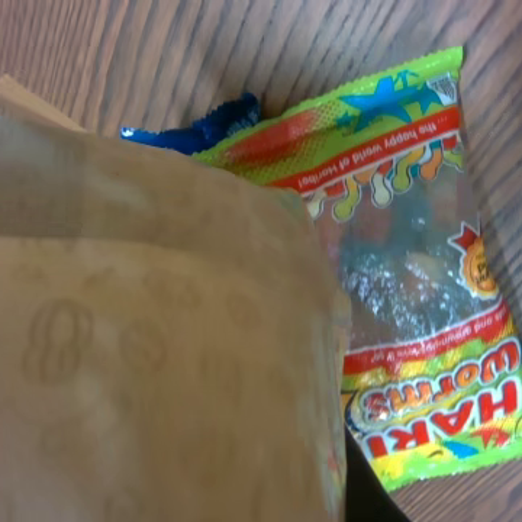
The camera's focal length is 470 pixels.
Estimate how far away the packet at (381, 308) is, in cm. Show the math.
Actual span ≈ 16.2 cm
Opposite edges: (327, 95), (424, 477)
Span in pixels = sqrt((424 - 327)^2 + (477 - 95)^2) = 394 px
Depth = focal length * actual span / span in pixels = 470 * 16.2 / 394 = 19.3 cm
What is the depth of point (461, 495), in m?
0.25
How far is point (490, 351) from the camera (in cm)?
18.1
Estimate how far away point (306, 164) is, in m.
0.18
